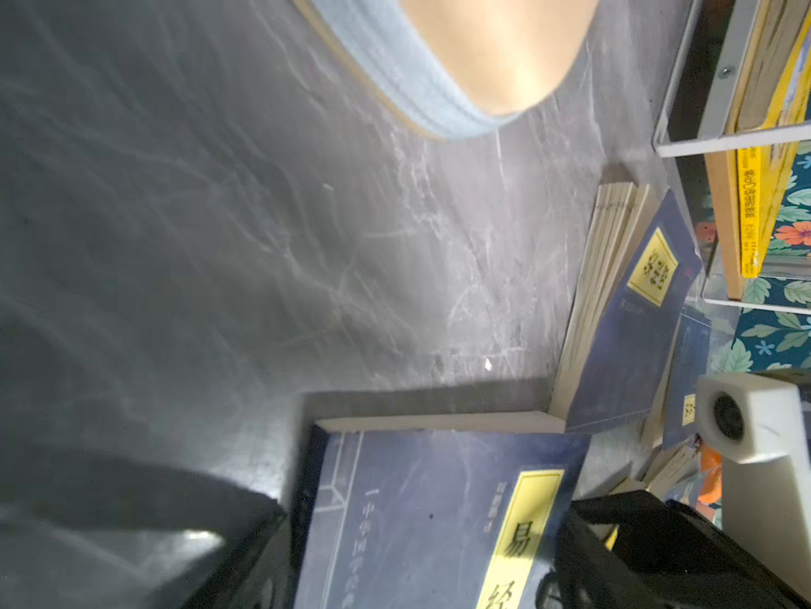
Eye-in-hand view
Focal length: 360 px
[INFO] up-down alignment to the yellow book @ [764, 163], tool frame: Up by 7.1 cm
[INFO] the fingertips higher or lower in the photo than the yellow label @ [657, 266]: Lower
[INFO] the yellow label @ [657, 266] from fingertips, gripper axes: Right by 14.0 cm, up by 2.2 cm, forward by 14.4 cm
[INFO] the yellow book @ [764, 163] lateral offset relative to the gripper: Right by 23.6 cm
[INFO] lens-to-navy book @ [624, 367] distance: 23.6 cm
